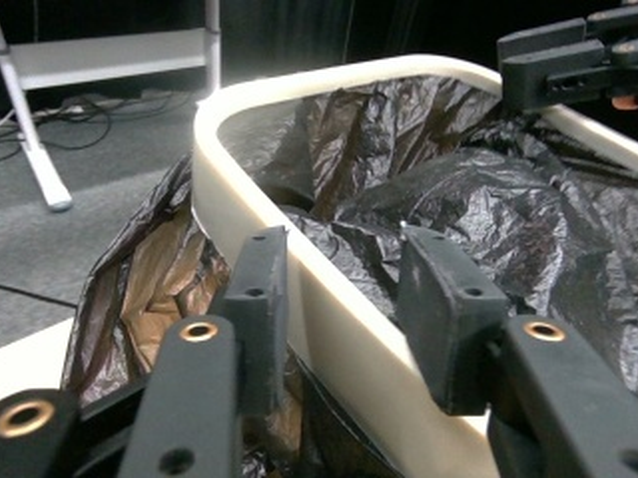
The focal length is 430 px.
<question>which is deeper the surface at [118, 419] or the hanging bag located at [138, 289]</question>
<answer>the hanging bag located at [138, 289]</answer>
<question>I wonder if the surface at [254, 56] is further away from the camera than the surface at [537, 102]. True or false?</question>
<answer>true</answer>
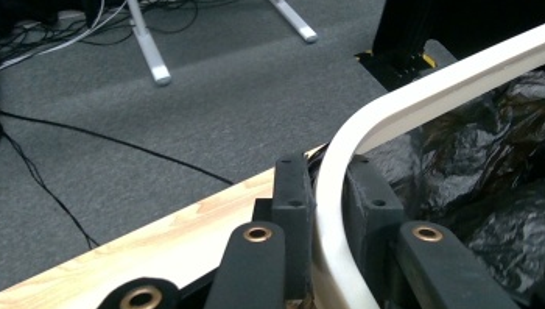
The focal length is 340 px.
<question>which is deeper the surface at [116, 258] or the surface at [58, 262]</question>
<answer>the surface at [58, 262]</answer>
<question>I wonder if the surface at [268, 149] is further away from the camera than the surface at [0, 47]. True or false?</question>
<answer>false</answer>
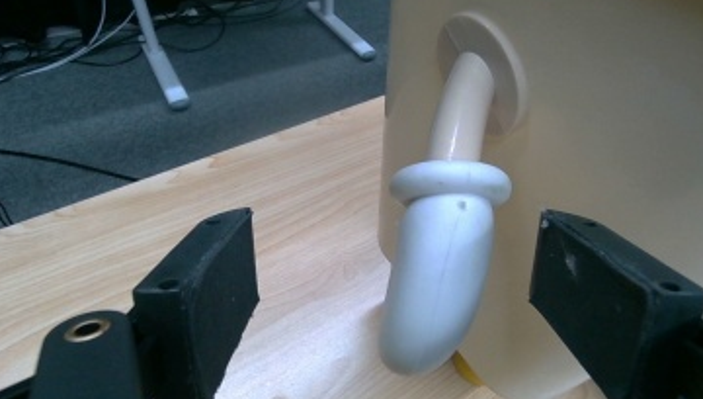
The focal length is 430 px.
<question>which is deeper the surface at [416, 63] or the desk located at [133, 243]</question>
<answer>the desk located at [133, 243]</answer>
<question>I wonder if the surface at [252, 22] is further away from the camera than the surface at [2, 192]. True or false?</question>
<answer>true</answer>
